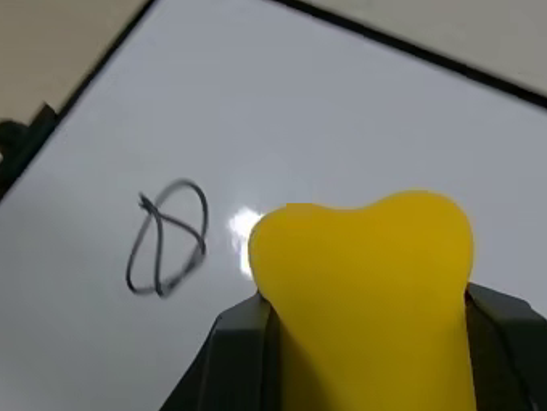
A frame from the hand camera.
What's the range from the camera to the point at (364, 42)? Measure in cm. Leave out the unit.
19.1
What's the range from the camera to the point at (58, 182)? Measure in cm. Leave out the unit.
21.0
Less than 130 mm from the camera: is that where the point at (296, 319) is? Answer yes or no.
Yes
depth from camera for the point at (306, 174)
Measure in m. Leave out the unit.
0.182
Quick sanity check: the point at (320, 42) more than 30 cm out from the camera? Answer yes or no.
No
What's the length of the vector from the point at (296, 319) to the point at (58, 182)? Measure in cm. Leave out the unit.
14.1
